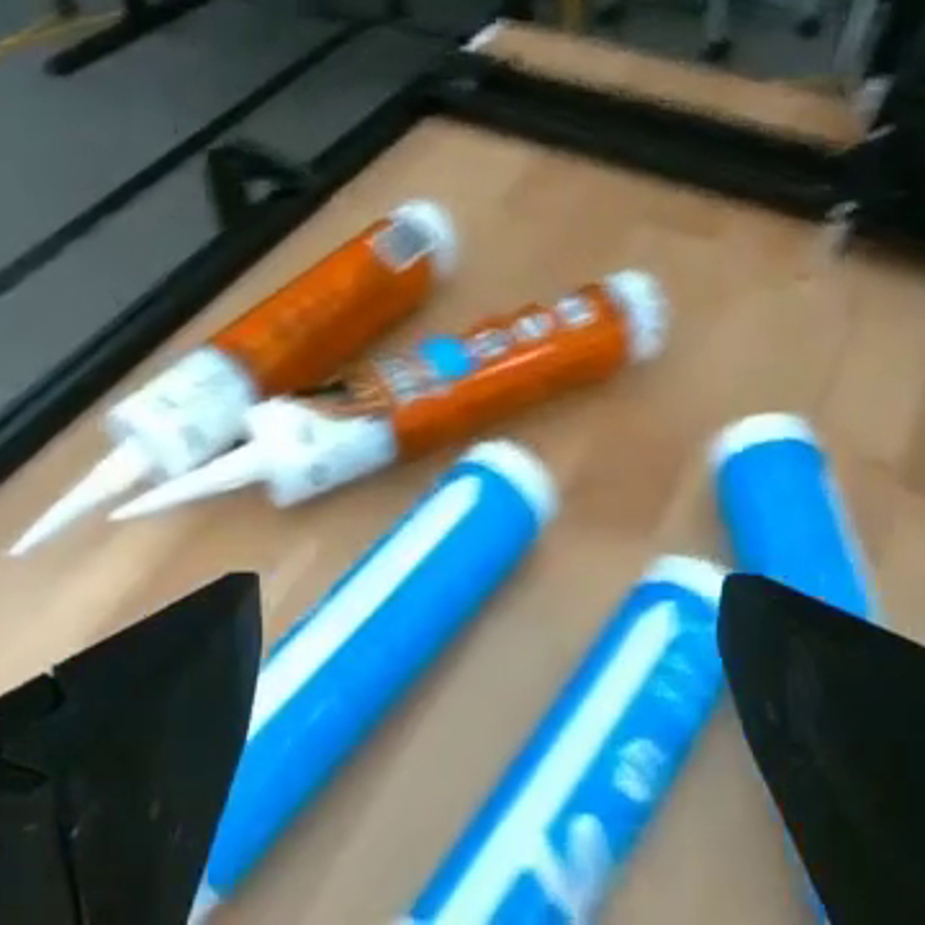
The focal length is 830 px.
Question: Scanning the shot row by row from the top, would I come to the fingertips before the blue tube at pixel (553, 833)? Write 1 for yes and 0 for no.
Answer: 1

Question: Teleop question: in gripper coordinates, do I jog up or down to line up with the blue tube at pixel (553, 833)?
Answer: down

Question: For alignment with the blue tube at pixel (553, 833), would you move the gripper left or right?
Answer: right

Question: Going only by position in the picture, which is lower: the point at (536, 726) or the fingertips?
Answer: the point at (536, 726)

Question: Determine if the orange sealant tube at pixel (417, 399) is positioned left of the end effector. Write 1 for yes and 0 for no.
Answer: 1

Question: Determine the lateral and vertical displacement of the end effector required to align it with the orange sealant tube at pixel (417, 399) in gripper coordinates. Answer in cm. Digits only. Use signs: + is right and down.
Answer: [-1.3, 4.5]

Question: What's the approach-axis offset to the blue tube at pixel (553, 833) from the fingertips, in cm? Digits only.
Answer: 10.7

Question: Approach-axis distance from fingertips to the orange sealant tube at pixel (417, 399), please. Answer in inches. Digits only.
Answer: 10.8

